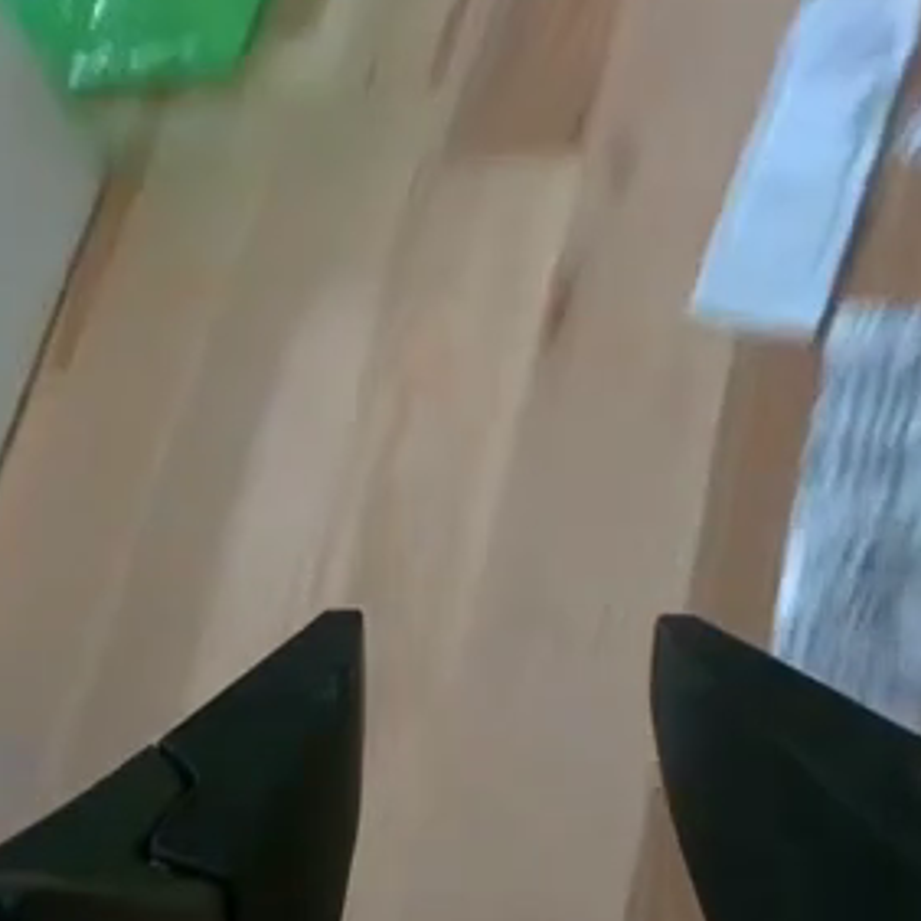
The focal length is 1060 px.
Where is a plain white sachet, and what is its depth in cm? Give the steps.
Position in the image: (811, 155)
Endpoints: (757, 124), (874, 165)
Span in pixels = √((874 − 757)² + (165 − 124)²) = 124 px
Physical span ≈ 2.8 cm
Depth = focal length × physical span ÷ span in pixels = 1060 × 2.8 ÷ 124 = 23.9 cm
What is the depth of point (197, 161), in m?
0.313
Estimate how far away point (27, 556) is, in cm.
28.0
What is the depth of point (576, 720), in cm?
21.2
